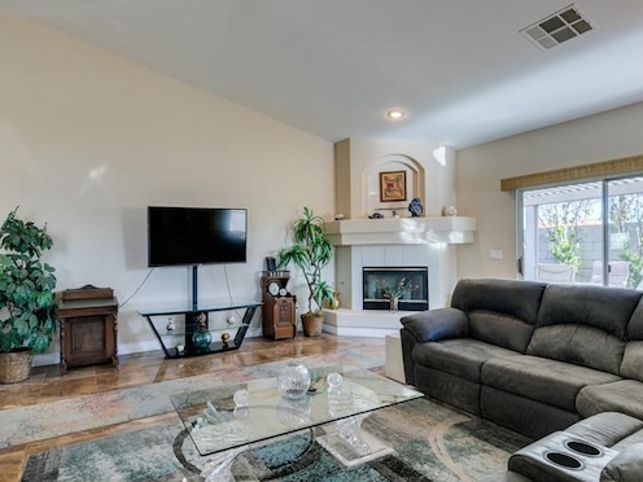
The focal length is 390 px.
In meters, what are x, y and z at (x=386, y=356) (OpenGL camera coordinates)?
(0.62, -1.12, -3.84)

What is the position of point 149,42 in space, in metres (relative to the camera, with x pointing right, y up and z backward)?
(-1.88, 2.17, -4.13)

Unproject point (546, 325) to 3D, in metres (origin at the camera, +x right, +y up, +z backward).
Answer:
(1.70, -0.65, -3.16)

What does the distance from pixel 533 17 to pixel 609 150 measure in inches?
88.3

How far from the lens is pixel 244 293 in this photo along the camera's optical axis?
524 cm

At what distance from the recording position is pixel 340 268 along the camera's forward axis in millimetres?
6037

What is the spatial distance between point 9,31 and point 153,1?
175 centimetres

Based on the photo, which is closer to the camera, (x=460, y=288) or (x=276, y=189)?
(x=460, y=288)

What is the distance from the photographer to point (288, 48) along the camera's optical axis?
3.93 meters

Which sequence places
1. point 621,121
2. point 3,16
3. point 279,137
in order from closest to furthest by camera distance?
1. point 3,16
2. point 621,121
3. point 279,137

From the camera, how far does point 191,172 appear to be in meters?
4.88

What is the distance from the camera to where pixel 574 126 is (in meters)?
4.94

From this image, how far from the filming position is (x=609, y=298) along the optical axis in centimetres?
291

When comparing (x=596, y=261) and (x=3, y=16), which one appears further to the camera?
(x=596, y=261)

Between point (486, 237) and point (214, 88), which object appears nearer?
point (214, 88)

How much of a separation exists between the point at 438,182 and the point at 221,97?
336 centimetres

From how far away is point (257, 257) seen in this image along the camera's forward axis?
5.37 metres

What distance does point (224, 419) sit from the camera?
211 cm

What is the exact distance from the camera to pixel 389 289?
5855 millimetres

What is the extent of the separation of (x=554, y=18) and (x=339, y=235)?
3379mm

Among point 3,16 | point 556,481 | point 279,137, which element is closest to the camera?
point 556,481

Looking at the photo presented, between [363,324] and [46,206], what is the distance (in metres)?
4.14

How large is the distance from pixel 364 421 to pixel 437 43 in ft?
10.6
